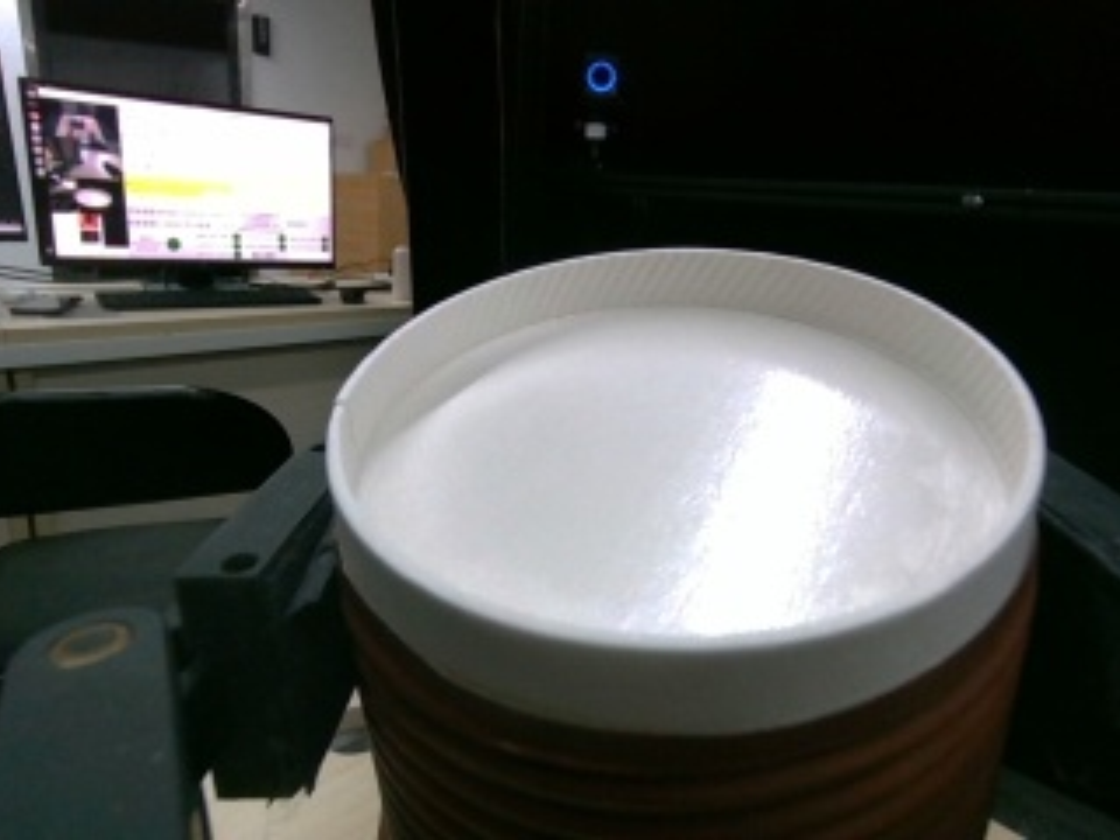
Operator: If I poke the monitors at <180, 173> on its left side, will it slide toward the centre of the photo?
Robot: yes
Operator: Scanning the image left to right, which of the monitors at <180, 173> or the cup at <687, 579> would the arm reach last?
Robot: the cup
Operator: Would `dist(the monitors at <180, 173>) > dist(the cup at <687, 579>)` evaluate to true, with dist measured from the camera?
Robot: yes
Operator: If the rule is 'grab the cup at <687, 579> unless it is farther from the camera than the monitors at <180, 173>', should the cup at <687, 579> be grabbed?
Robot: yes
